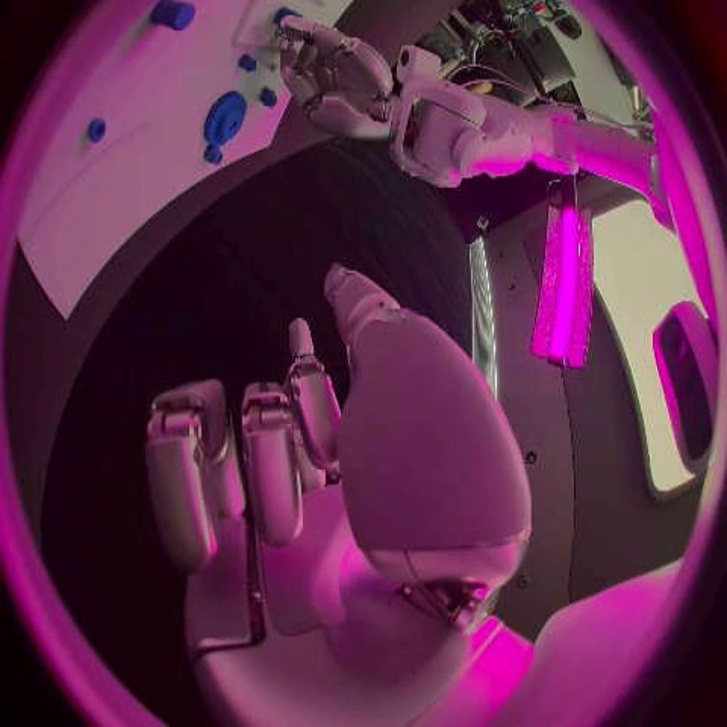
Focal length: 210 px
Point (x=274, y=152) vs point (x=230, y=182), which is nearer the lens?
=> point (x=230, y=182)
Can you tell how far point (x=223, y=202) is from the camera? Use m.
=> 0.287
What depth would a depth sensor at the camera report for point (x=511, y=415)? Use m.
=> 1.235
